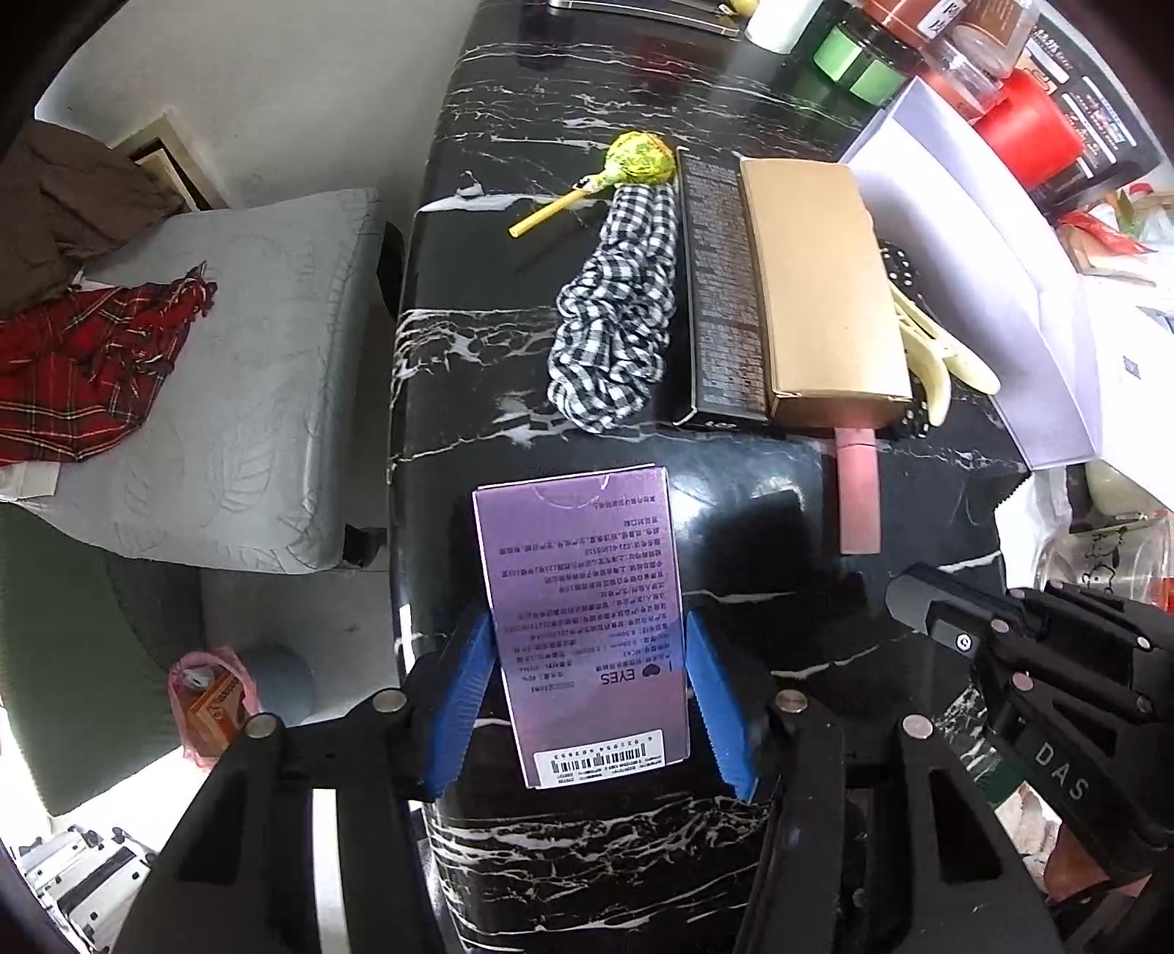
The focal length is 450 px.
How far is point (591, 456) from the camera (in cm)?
13.9
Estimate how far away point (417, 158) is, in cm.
51.7
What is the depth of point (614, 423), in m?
0.129
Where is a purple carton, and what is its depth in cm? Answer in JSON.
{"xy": [577, 555], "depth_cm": 11.1}
